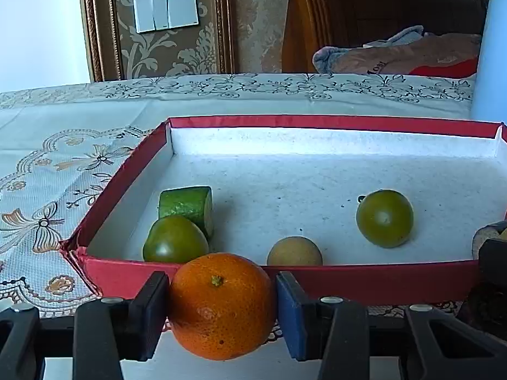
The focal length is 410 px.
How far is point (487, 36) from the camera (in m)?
0.371
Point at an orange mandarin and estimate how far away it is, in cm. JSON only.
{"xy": [222, 307], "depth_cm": 13.3}
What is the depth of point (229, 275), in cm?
14.2
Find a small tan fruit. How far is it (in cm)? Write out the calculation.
Pixel: (294, 253)
Edge pixels: (269, 251), (320, 251)
Span in pixels = 320 - 269 = 51 px
Real span ≈ 2.6 cm
Distance from the camera = focal length × real span / span in pixels = 410 × 2.6 / 51 = 20.9 cm
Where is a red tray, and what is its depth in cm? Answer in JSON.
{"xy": [379, 282], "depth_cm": 17.5}
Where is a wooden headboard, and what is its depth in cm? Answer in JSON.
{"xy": [368, 4], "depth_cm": 131.7}
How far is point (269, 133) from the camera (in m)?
0.347
